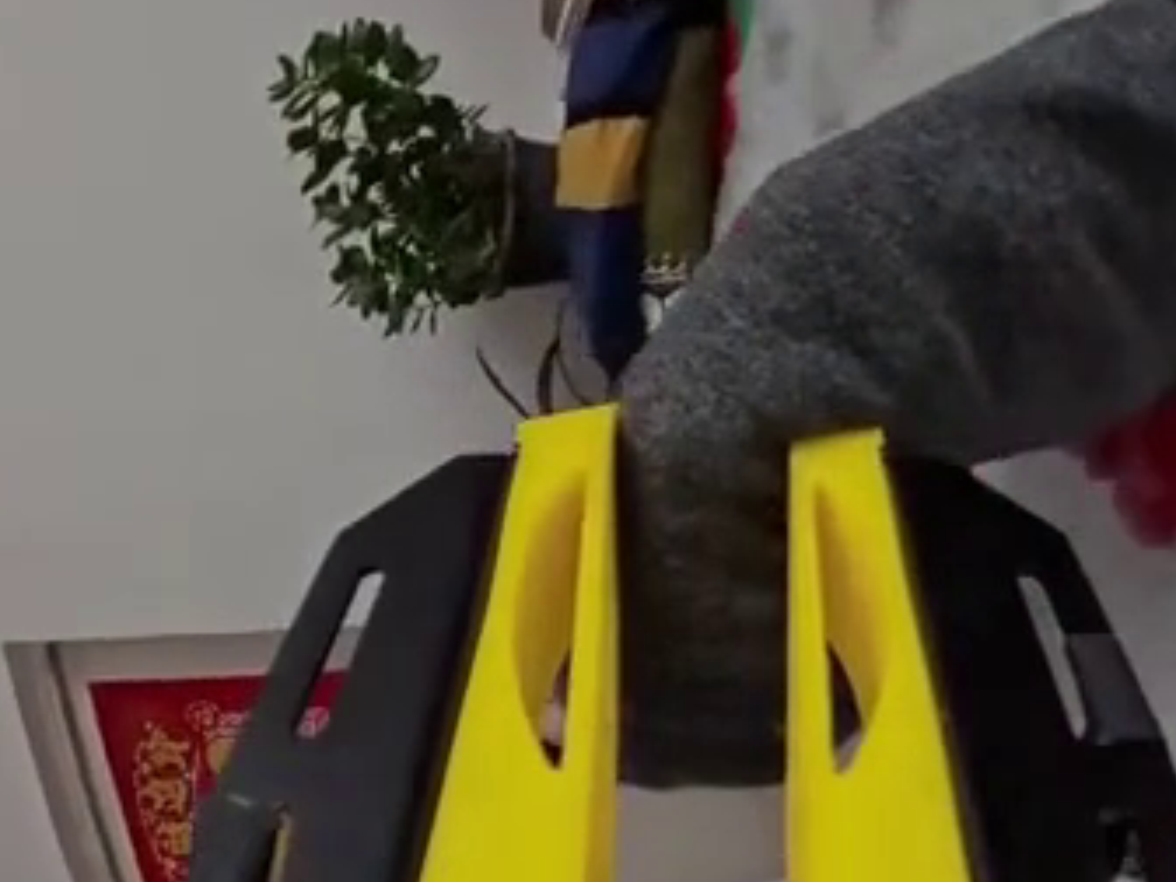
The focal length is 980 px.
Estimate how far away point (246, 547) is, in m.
2.005
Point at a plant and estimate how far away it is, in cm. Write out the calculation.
Position in the image: (411, 194)
Edges: (358, 24), (450, 307)
Size in pixels = √((450 - 358)² + (307 - 24)²) = 298 px
Actual size ≈ 41.9 cm
Depth = focal length · actual size / size in pixels = 980 · 41.9 / 298 = 137.8 cm
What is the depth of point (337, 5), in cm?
171.9
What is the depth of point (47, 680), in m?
2.081
